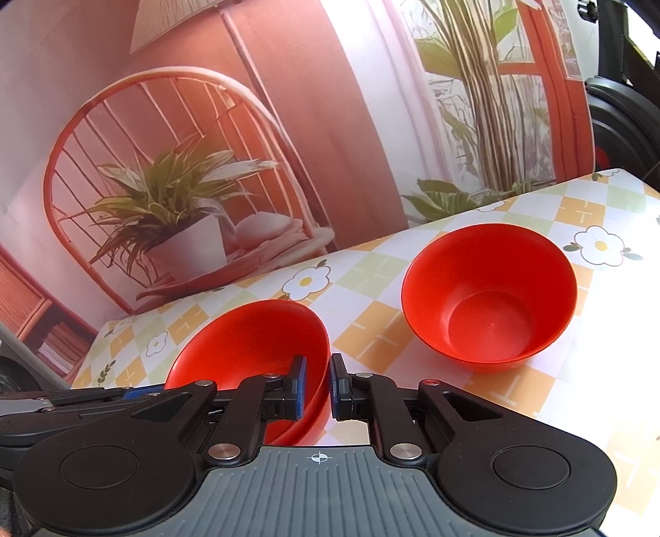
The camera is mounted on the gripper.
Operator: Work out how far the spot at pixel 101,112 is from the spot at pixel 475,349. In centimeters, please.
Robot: Just about 48.6 cm.
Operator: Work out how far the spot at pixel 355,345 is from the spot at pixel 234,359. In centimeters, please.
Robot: Just about 9.9 cm.
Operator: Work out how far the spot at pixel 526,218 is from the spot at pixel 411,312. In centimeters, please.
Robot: Just about 19.3 cm.
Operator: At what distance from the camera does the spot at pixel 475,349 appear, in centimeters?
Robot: Approximately 19.4 cm.
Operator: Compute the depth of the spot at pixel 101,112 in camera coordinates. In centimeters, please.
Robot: Approximately 28.0 cm.
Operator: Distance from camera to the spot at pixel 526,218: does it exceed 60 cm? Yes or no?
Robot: No.
